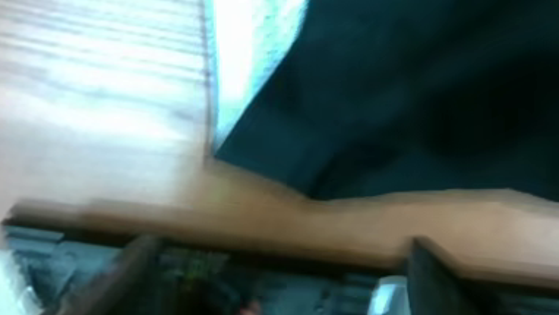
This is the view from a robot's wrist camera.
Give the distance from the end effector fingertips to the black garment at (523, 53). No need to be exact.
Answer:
Approx. 19 centimetres.
